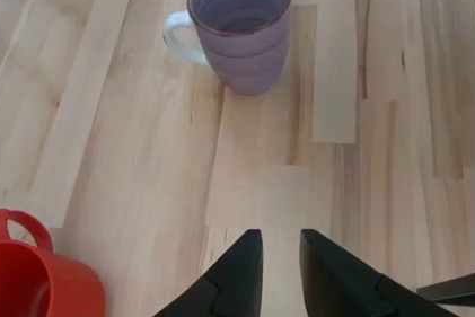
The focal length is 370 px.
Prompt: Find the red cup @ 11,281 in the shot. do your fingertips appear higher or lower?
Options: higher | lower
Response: higher

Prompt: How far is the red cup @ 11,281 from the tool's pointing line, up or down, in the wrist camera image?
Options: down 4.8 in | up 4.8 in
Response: down 4.8 in

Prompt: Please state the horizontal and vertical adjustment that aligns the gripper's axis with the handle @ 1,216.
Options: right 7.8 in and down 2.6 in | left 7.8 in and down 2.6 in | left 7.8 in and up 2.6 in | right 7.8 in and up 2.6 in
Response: left 7.8 in and down 2.6 in

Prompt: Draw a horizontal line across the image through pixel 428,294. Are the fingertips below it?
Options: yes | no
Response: no

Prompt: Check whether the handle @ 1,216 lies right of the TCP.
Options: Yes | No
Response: No

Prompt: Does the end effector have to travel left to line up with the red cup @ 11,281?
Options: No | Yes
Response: Yes

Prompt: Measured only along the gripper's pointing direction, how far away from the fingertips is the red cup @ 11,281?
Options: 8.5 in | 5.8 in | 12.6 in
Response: 5.8 in

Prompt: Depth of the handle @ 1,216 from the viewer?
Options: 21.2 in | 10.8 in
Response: 10.8 in

